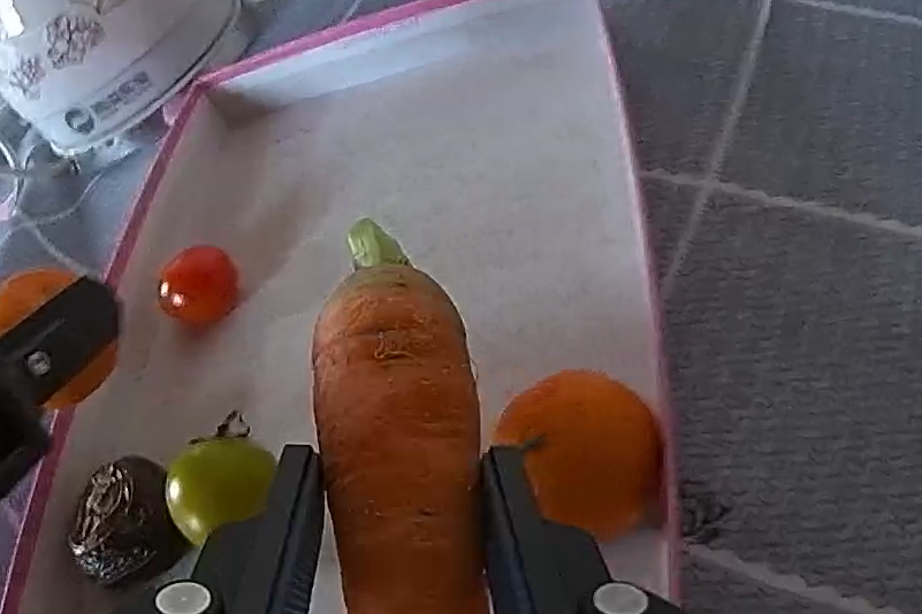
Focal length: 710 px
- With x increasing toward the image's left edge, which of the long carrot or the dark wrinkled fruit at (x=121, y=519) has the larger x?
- The dark wrinkled fruit.
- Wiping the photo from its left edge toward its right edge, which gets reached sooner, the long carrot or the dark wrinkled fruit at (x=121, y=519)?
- The dark wrinkled fruit.
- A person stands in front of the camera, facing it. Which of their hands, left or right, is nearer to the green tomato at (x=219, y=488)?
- Right.
